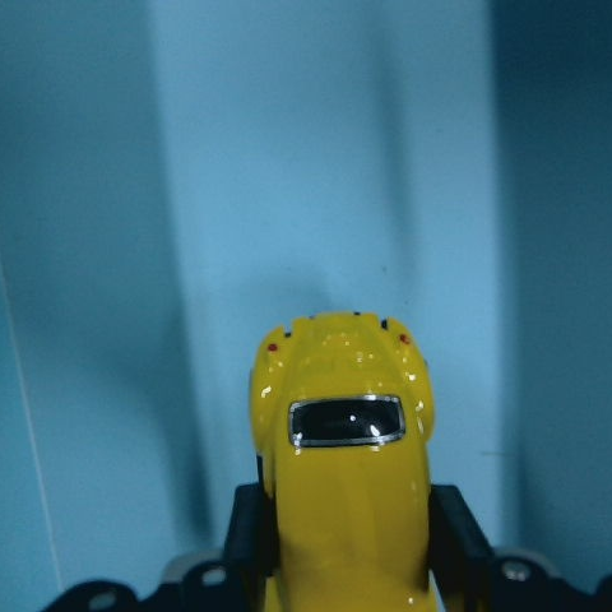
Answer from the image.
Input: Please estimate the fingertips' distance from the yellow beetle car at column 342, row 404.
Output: 44 mm.
